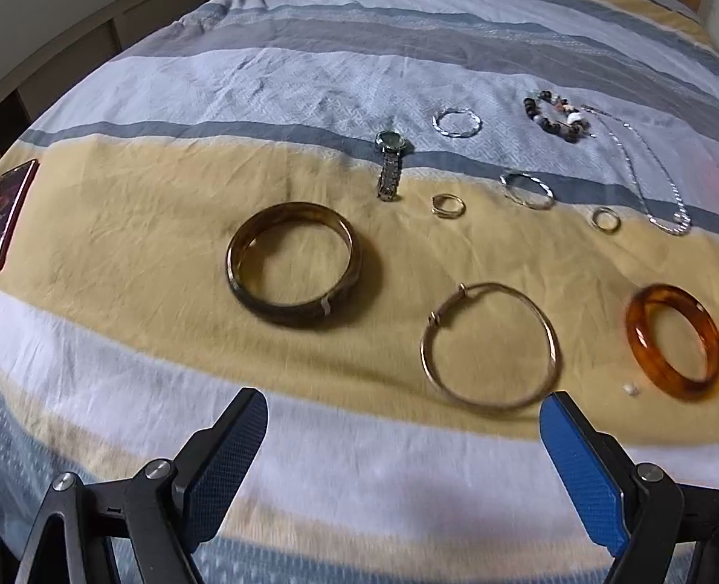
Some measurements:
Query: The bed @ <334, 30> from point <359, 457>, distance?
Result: around 20.4 inches
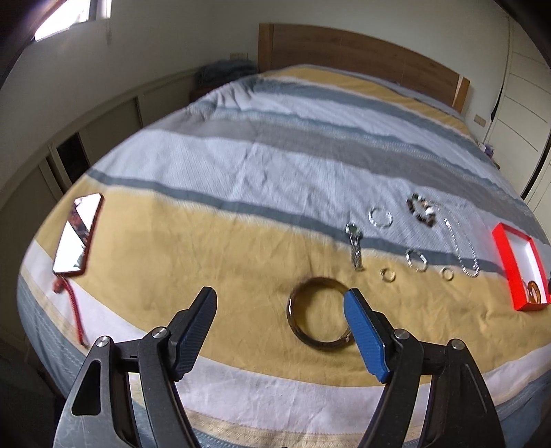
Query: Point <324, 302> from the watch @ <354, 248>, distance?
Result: around 3.5 inches
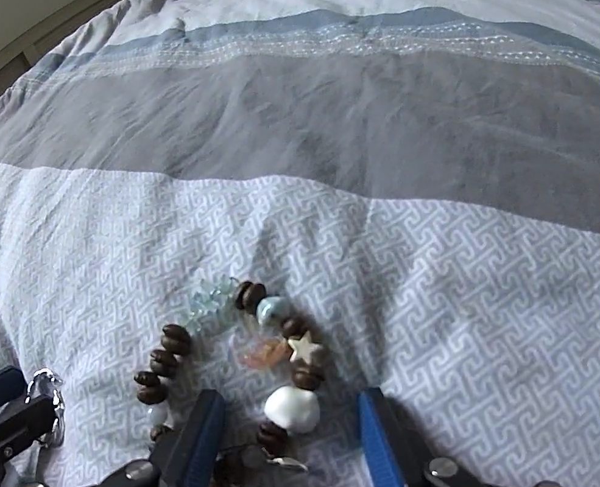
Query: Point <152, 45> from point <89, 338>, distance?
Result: around 15.6 inches
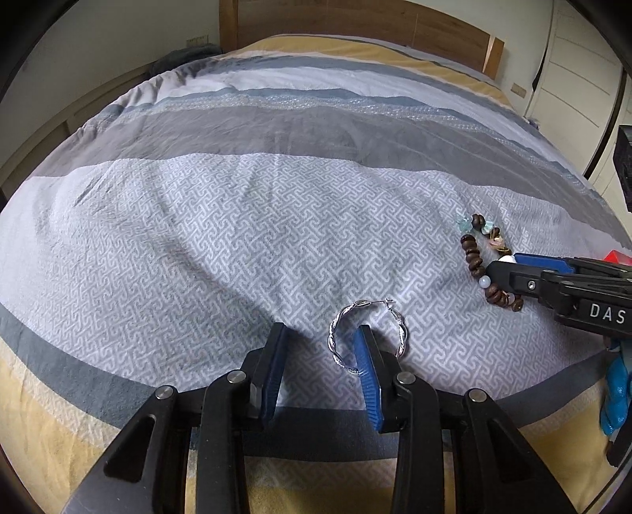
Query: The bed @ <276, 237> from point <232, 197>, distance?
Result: around 1.8 inches
